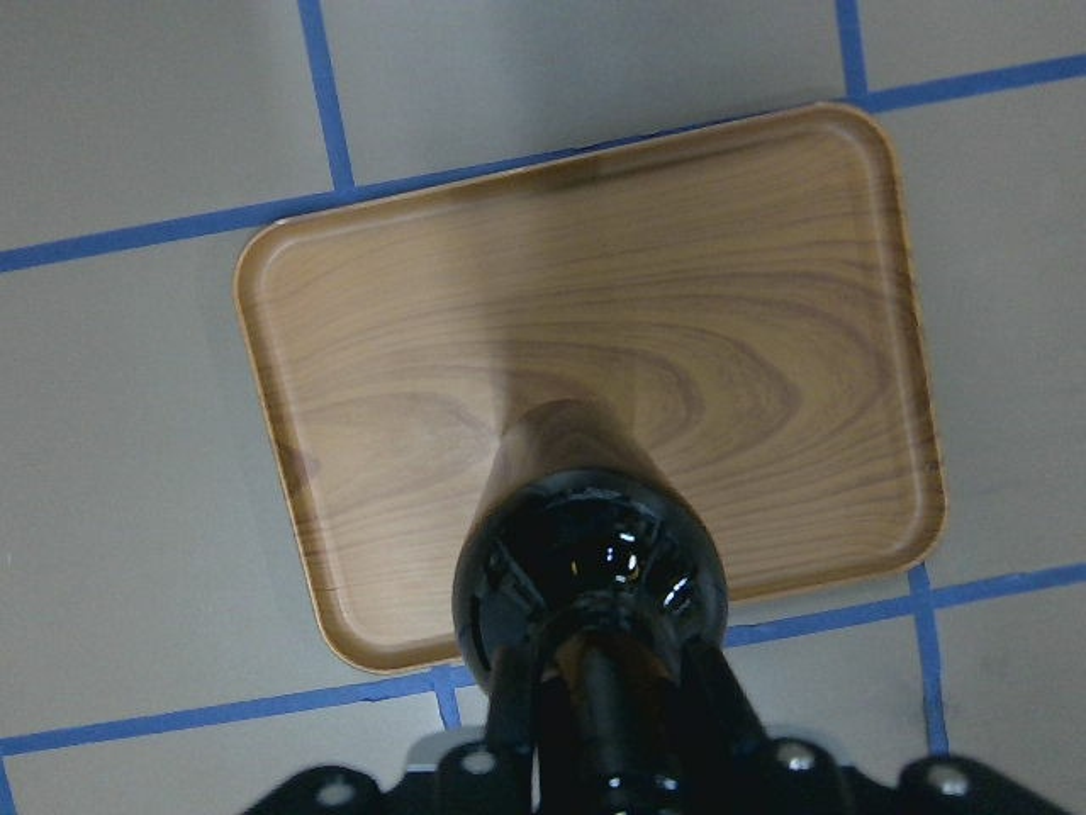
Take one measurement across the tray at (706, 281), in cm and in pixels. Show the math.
Physical size ≈ 31.3 cm
Edge pixels: (278, 457), (916, 326)
Apparent size = sqrt((916 - 278)^2 + (457 - 326)^2) = 651 px
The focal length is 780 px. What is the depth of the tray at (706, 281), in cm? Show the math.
Distance from the camera = focal length * physical size / apparent size = 780 * 31.3 / 651 = 37.5 cm
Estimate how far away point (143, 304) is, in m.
0.377
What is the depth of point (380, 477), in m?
0.385
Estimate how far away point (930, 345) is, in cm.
37.7
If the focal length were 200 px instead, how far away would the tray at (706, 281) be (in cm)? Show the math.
Distance from the camera = focal length * physical size / apparent size = 200 * 31.3 / 651 = 9.6 cm
